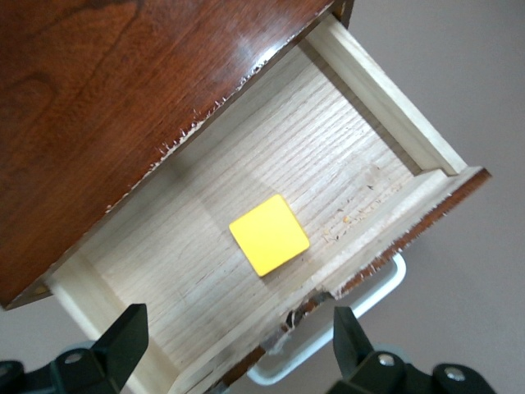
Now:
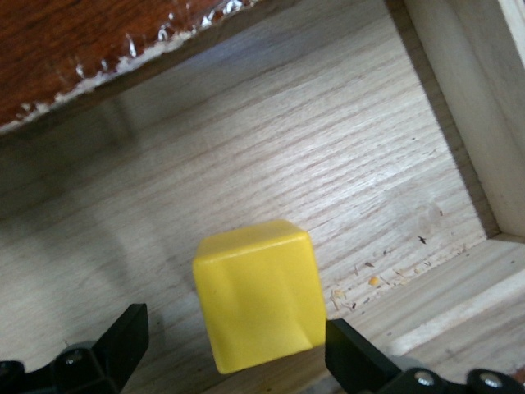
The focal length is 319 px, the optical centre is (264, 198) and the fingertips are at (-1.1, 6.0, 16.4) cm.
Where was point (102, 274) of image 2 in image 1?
[189, 249]
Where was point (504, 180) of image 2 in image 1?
[404, 138]
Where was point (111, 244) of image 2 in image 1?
[190, 231]
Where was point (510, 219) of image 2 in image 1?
[420, 160]
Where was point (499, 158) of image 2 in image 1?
[395, 126]
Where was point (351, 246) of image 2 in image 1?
[326, 201]
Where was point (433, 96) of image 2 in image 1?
[352, 100]
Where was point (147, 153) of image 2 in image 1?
[197, 177]
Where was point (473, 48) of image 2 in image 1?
[354, 72]
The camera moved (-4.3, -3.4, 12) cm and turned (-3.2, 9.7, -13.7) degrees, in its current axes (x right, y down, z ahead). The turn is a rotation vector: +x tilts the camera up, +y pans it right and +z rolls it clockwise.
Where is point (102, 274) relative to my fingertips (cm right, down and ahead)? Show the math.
Match in image 1: (189, 249)
Lens distortion: small
Corrected for the turn = (189, 249) rotated by (3.2, -9.7, 13.7) degrees = (122, 207)
Shift in y = 207 - 274 = -67 px
Pixels from centre = 207 - 198 = 9 px
Depth = (focal length · move down - pixels from centre · move ahead) / shift = (319 · (-3.4) - 9 · 12) / (-67) = (-1084.6 - 108) / (-67) = -1192.6 / (-67) = 17.8 cm
Right of the camera = (x - centre x) · depth / focal length = (102 - 264) · 17.8 / 319 = -9.0 cm
Down from the camera = (y - centre y) · depth / focal length = (274 - 198) · 17.8 / 319 = 4.2 cm
Offset = (right, down, depth) - fingertips = (-9.0, 4.2, 17.8) - (-1.1, 6.0, 16.4) = (-7.9, -1.8, 1.4) cm
Is that point where the fingertips would close? no
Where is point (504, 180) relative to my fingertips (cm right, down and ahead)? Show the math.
Match in image 1: (404, 138)
Lens distortion: small
Corrected for the turn = (404, 138) rotated by (3.2, -9.7, 13.7) degrees = (356, 151)
Shift in x = 356 - 504 = -148 px
Pixels from centre = 356 - 264 = 92 px
Depth = (focal length · move right - pixels from centre · move ahead) / shift = (319 · (-4.3) - 92 · 12) / (-148) = (-1371.7 - 1104) / (-148) = -2475.7 / (-148) = 16.7 cm
Right of the camera ≈ 12.8 cm
Down from the camera ≈ -0.9 cm
Offset = (right, down, depth) - fingertips = (12.8, -0.9, 16.7) - (-1.1, 6.0, 16.4) = (13.9, -6.9, 0.3) cm
Is that point where the fingertips would close? no
